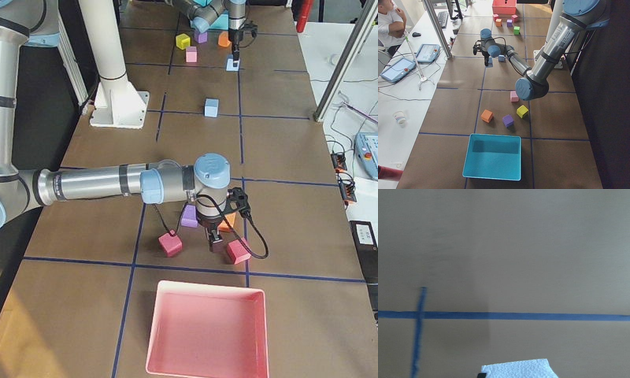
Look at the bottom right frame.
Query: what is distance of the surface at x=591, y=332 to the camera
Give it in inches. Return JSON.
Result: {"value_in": 10.9}
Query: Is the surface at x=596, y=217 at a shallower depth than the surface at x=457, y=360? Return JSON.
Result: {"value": false}
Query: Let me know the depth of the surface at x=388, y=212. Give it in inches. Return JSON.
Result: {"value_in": 9.8}
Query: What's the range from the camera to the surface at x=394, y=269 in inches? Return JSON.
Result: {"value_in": 9.7}
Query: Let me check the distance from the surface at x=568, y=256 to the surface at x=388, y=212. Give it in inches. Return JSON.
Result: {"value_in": 10.4}
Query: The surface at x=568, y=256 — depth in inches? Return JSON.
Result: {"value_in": 10.9}
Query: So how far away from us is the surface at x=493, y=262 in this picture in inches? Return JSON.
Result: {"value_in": 10.3}
